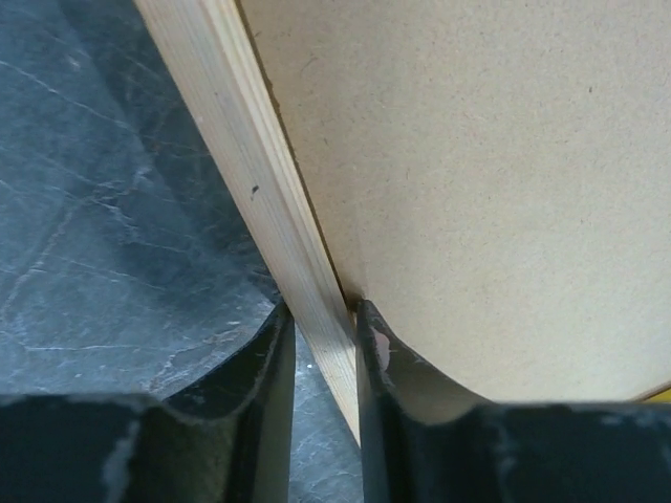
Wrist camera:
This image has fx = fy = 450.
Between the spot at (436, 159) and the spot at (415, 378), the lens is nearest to the spot at (415, 378).
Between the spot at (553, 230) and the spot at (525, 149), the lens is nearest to the spot at (525, 149).
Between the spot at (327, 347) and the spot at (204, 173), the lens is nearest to the spot at (204, 173).
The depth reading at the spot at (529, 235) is 15.9 cm.
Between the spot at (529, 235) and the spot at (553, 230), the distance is 0.9 cm.
